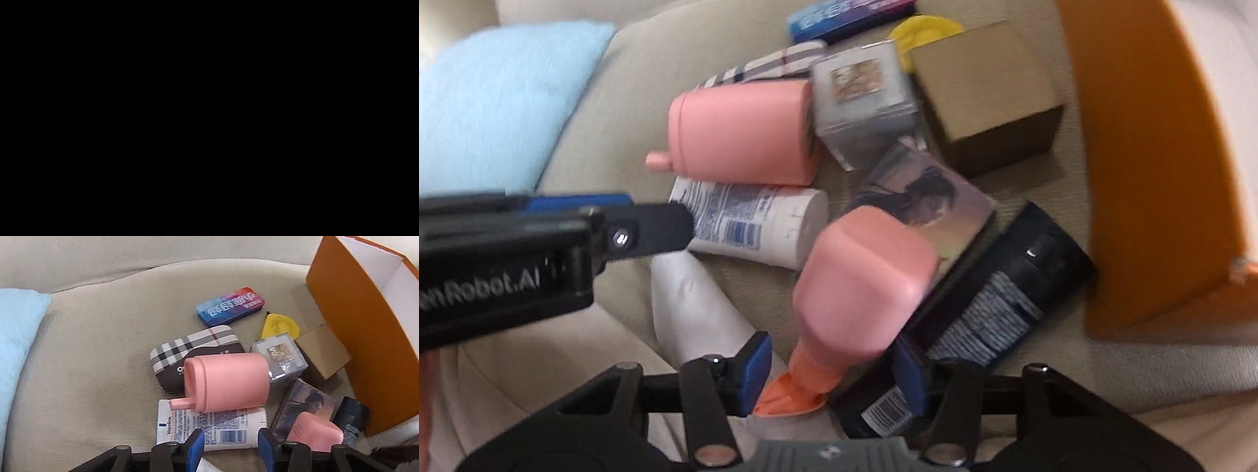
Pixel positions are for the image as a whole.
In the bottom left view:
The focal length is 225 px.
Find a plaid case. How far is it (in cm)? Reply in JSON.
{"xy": [187, 347], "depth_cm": 23.9}
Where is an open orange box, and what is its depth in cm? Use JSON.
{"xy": [372, 335], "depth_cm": 21.8}
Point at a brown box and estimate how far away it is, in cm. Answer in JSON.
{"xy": [320, 350], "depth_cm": 22.9}
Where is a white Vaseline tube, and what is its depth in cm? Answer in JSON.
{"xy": [211, 427], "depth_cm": 21.4}
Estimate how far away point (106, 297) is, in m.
0.296
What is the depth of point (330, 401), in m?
0.231
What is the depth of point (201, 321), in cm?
28.5
